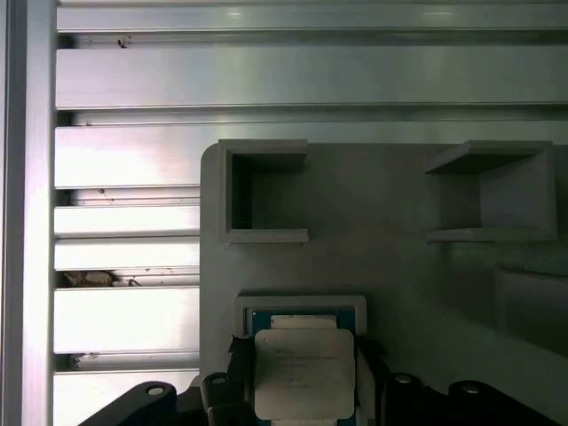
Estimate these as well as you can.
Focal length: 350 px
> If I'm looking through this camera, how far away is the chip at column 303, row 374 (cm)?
about 14.8 cm
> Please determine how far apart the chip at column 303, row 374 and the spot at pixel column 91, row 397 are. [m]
about 0.104 m
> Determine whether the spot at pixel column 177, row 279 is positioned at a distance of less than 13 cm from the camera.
no
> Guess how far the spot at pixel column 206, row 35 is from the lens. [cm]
about 17.7 cm
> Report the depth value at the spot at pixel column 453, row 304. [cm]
about 16.6 cm
